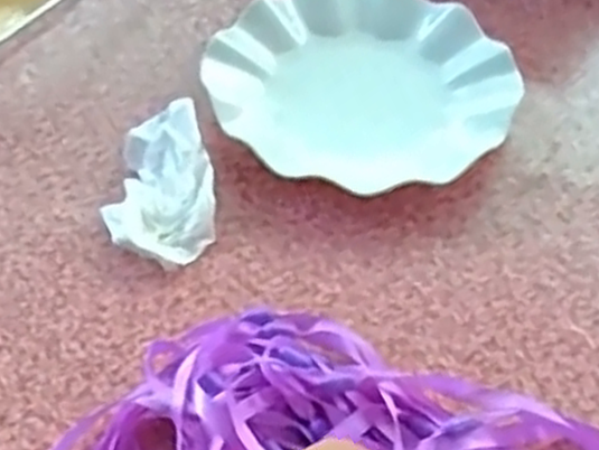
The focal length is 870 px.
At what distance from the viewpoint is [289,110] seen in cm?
53.1

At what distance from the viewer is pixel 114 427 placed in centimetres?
39.2

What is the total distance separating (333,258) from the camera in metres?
0.472

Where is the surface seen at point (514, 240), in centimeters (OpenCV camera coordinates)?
(12.1, 0.9, 48.5)

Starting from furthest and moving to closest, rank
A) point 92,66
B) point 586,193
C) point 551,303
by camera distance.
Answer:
point 92,66 → point 586,193 → point 551,303

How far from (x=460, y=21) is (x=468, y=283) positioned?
0.194 meters

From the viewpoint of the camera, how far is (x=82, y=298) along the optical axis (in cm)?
45.2

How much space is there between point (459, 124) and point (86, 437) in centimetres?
27.4

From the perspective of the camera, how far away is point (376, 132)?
511 millimetres

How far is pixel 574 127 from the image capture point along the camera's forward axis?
1.776 feet

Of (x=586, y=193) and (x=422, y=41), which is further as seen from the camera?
(x=422, y=41)

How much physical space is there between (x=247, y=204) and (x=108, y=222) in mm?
78

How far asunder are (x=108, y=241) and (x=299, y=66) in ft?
0.565

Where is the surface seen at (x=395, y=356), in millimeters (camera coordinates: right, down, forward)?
(48, 66, 432)

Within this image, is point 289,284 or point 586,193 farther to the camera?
point 586,193

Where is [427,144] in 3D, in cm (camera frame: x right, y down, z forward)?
(7.4, -4.6, 50.2)

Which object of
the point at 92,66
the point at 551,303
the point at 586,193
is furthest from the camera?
the point at 92,66

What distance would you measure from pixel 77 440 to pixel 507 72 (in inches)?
13.08

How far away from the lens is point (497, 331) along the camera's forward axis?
44.4 cm

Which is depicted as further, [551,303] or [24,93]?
[24,93]

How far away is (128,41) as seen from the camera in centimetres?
57.9

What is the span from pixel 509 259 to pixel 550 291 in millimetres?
29

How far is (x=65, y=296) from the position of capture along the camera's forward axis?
451 millimetres
